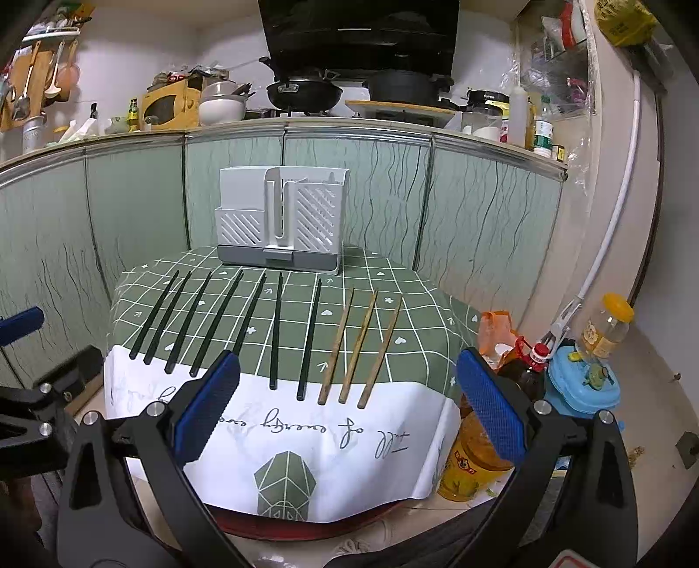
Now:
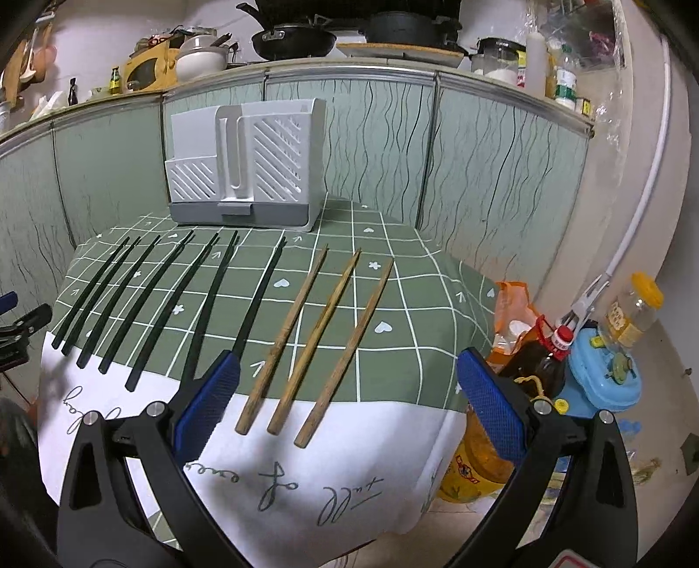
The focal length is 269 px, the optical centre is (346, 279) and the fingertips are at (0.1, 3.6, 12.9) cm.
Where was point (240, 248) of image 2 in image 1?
[286, 286]
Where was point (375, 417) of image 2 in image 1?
[403, 390]
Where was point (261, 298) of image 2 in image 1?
[314, 323]
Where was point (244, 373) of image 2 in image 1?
[313, 370]
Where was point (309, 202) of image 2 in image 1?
[338, 252]
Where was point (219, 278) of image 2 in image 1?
[278, 308]
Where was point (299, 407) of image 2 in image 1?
[355, 387]
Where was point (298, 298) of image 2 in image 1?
[341, 322]
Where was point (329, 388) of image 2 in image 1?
[372, 376]
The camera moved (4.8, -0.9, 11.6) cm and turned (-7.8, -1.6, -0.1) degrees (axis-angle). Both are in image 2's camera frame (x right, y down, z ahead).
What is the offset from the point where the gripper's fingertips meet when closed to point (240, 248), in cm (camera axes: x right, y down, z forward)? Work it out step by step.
In image 1: (286, 286)
Lens distortion: too large to triangulate
Estimated depth ≈ 31.7 cm
Right of the camera ≈ -13.4 cm
Down from the camera ≈ -3.8 cm
From the fingertips = (right, down, depth) − fingertips = (-13.4, -3.8, 31.7) − (0.1, 3.6, 12.9) = (-13.5, -7.4, 18.8) cm
Is that point where the fingertips would close? no
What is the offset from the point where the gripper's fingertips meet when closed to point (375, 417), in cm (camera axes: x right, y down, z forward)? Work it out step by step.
In image 1: (403, 390)
Lens distortion: noticeable, but triangulation still works here
Without the rotation = (403, 390) rotated by (7.8, 1.6, 0.1) degrees = (408, 350)
Disparity in y = 350 − 417 = -67 px
Pixels from centre = 350 − 279 = 71 px
Depth = (focal length × move down − pixels from centre × move ahead) ÷ disparity = (269 × (-0.9) − 71 × 11.6) ÷ (-67) = (-242.1 − 823.6) ÷ (-67) = -1065.7 ÷ (-67) = 15.9 cm
Right of the camera ≈ 1.9 cm
Down from the camera ≈ 9.0 cm
From the fingertips = (right, down, depth) − fingertips = (1.9, 9.0, 15.9) − (0.1, 3.6, 12.9) = (1.8, 5.4, 3.0) cm
Is that point where the fingertips would close? no
